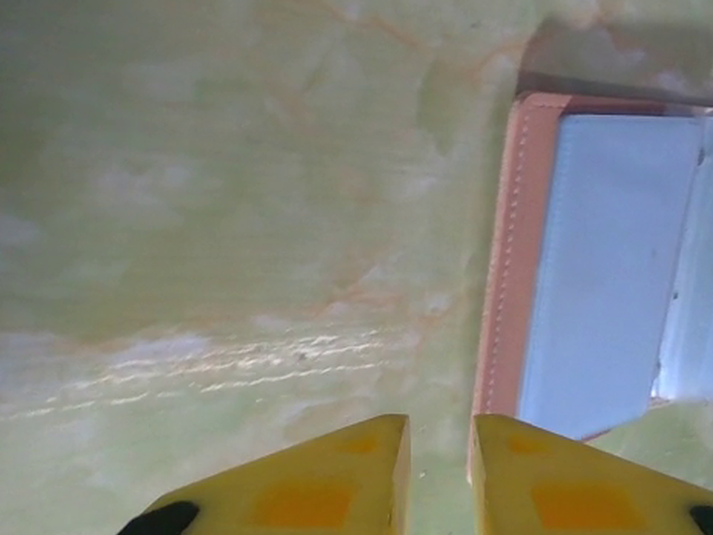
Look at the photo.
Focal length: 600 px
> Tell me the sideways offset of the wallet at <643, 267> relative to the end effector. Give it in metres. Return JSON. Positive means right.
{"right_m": 0.057}
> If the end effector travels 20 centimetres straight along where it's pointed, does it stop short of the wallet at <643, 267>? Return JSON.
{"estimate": false}
